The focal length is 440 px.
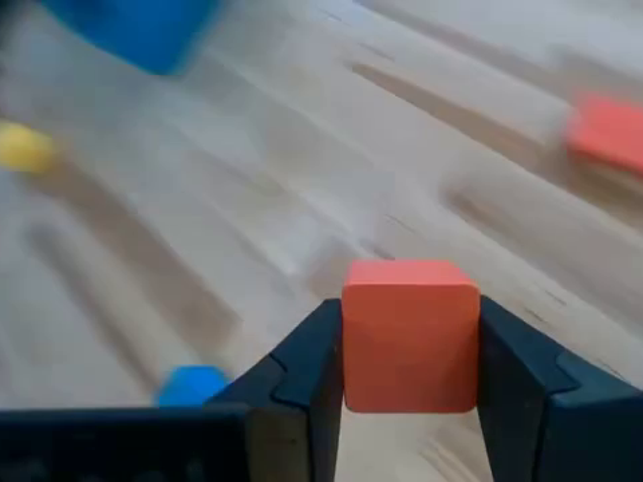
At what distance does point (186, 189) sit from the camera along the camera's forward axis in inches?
13.33

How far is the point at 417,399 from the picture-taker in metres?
0.094

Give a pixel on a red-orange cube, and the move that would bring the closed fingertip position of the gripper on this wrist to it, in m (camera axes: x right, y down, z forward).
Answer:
(411, 334), offset (-0.001, 0.001, -0.015)

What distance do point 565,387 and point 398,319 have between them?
3.9cm

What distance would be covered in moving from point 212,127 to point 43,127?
20.0 cm

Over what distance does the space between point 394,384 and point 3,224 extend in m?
0.455

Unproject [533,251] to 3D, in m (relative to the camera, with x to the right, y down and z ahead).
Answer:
(0.116, 0.006, 0.229)

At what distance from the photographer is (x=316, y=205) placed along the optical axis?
0.289 metres

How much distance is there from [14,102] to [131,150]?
187 mm

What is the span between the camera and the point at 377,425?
24.5cm

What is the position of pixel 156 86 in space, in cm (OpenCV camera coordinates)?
(-13.7, -12.9, 37.7)

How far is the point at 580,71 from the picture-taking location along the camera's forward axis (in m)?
0.236

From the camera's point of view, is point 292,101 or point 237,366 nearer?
point 237,366

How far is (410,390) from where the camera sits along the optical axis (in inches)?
3.70

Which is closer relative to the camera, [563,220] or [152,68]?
[563,220]

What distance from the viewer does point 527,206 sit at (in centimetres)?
23.4

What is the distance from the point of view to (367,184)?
27.7 cm

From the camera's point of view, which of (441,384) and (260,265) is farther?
(260,265)
